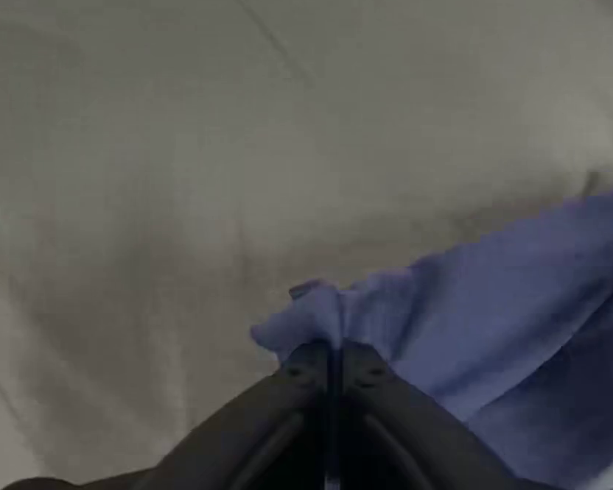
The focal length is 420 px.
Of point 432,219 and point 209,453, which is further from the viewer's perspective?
point 432,219

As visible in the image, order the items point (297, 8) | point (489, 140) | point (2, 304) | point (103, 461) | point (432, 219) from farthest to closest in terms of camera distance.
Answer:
point (297, 8)
point (489, 140)
point (432, 219)
point (2, 304)
point (103, 461)

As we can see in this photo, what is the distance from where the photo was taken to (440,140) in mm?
390

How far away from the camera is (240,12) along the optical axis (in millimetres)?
450

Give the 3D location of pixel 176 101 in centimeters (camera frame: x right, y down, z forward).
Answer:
(-12.3, -13.0, 36.1)

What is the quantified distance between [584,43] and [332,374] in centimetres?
78.3

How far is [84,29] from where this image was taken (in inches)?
15.59

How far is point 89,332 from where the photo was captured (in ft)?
0.836

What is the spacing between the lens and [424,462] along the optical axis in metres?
0.068

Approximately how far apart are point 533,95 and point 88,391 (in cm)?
56.3

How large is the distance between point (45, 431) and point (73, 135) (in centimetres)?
24.2

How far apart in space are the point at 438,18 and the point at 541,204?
1.073 feet

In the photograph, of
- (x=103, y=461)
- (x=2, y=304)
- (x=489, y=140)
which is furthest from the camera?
(x=489, y=140)

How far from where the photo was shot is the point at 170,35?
0.409 metres

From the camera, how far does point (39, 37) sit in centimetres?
37.9

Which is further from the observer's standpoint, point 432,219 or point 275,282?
point 432,219

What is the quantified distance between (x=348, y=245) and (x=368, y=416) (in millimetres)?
239

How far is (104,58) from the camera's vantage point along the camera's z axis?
37.7 cm

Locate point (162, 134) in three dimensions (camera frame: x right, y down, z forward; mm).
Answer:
(-126, -92, 340)

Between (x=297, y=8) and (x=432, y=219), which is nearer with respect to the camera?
(x=432, y=219)

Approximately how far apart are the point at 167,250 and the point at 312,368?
218mm

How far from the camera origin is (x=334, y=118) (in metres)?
0.380

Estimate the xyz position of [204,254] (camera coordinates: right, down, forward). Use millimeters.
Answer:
(-73, 8, 296)
